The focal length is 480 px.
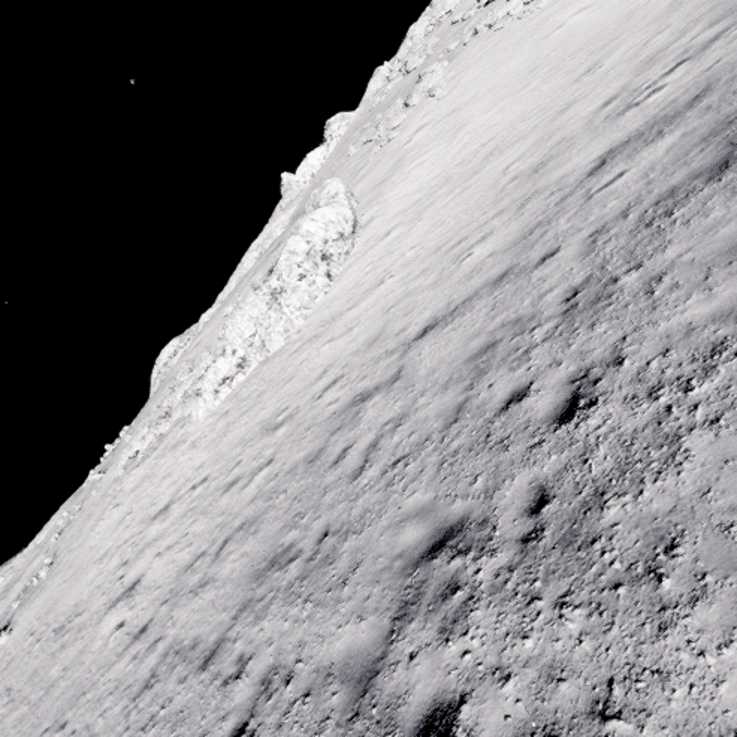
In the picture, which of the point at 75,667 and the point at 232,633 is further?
the point at 75,667

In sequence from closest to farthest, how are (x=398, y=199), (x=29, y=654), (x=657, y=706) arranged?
1. (x=657, y=706)
2. (x=29, y=654)
3. (x=398, y=199)

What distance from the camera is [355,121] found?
42709 mm

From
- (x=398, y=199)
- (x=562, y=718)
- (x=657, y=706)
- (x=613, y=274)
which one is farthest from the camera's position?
(x=398, y=199)

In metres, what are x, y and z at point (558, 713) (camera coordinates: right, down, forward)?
(1.39, 2.55, 3.82)

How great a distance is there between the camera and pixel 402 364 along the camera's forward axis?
11.2 meters

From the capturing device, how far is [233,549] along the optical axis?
1064cm

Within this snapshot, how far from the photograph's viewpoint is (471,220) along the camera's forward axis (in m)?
15.1

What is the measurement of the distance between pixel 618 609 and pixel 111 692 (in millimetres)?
10704

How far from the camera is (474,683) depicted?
4461 mm

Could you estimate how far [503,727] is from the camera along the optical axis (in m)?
4.03

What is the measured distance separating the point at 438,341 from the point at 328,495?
4.07m

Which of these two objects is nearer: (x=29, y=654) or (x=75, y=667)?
(x=75, y=667)

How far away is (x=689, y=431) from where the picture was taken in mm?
4782

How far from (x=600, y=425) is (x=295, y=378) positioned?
457 inches

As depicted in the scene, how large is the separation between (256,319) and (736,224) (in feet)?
53.9

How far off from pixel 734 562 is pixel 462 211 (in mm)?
14223

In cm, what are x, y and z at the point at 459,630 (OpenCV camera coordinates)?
(88, 258, 498)

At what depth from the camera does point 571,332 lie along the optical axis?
7.37m

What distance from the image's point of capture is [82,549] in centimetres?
1991

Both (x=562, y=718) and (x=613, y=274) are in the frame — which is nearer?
(x=562, y=718)

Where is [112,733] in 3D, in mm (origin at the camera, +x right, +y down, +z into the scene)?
(-4725, 6661, 8859)

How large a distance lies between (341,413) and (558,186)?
26.3ft
